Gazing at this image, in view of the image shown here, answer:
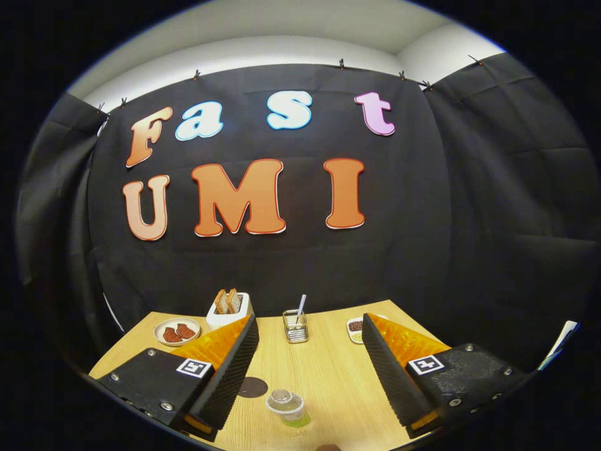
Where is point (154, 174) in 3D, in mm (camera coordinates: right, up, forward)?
(-625, 256, 689)

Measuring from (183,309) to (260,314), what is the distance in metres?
0.36

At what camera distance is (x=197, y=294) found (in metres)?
0.72

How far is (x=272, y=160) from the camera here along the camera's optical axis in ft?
2.35

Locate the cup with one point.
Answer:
(286, 406)

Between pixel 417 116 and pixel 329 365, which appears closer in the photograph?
pixel 329 365

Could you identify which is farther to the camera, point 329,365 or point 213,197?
point 213,197

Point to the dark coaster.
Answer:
(252, 387)

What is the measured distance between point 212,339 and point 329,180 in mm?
725

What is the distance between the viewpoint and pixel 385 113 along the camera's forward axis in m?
0.81

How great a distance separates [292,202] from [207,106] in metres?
0.66

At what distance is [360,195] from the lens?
0.77m

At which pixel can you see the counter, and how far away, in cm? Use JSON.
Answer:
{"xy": [335, 376], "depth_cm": 37.5}

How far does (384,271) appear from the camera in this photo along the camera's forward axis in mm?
788

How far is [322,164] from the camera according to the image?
0.75 meters

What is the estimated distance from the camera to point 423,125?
828 mm

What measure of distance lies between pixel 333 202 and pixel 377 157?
320 millimetres

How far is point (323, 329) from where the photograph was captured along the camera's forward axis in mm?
612

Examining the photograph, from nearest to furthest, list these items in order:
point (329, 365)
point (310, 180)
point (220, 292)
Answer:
point (329, 365), point (220, 292), point (310, 180)

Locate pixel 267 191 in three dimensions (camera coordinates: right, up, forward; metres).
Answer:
(-0.117, 0.136, 0.713)
